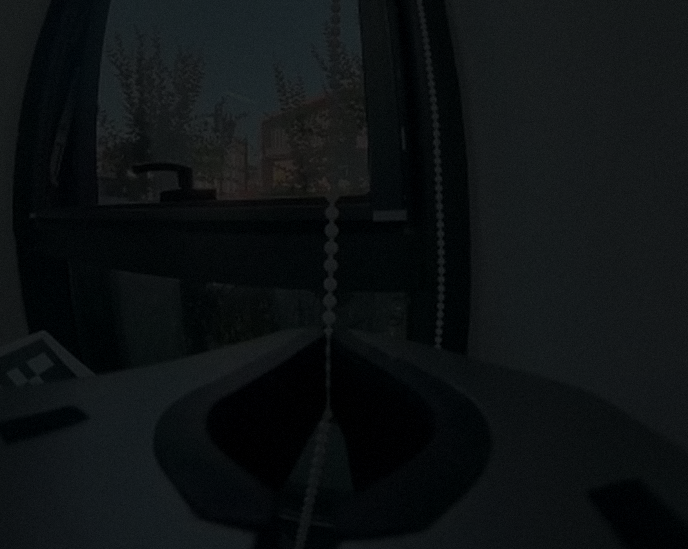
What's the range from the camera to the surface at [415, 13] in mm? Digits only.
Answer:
174
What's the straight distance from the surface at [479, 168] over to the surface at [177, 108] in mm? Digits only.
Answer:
477
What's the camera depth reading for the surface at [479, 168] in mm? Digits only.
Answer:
186
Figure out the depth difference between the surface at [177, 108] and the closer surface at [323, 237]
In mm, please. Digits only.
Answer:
88
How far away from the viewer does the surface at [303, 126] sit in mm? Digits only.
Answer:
341
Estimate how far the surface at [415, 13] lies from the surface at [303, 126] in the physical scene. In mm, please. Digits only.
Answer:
212
